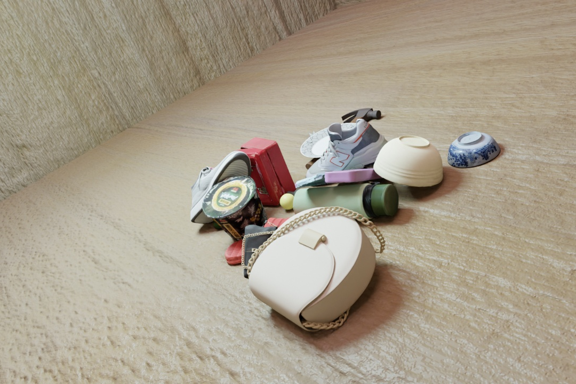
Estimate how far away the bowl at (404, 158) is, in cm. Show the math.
Opposite edges: (374, 162), (442, 163)
Real span across the view ≈ 14.8 cm
Apparent span = √((442 − 374)² + (163 − 162)²) = 68 px
Focal length ≈ 490 px
Depth = focal length × real span ÷ apparent span = 490 × 14.8 ÷ 68 = 106.6 cm
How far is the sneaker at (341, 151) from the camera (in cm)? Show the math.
Opposite edges: (306, 177), (386, 141)
Real span across the view ≈ 21.9 cm
Apparent span = √((386 − 306)² + (177 − 141)²) = 88 px
Depth = focal length × real span ÷ apparent span = 490 × 21.9 ÷ 88 = 121.9 cm
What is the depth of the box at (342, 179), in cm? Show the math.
Opposite edges: (294, 184), (380, 176)
Real span across the view ≈ 19.4 cm
Apparent span = √((380 − 294)² + (184 − 176)²) = 86 px
Depth = focal length × real span ÷ apparent span = 490 × 19.4 ÷ 86 = 110.5 cm
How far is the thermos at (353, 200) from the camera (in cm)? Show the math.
Opposite edges: (293, 200), (398, 200)
Real span across the view ≈ 22.7 cm
Apparent span = 398 − 293 = 105 px
Depth = focal length × real span ÷ apparent span = 490 × 22.7 ÷ 105 = 105.9 cm
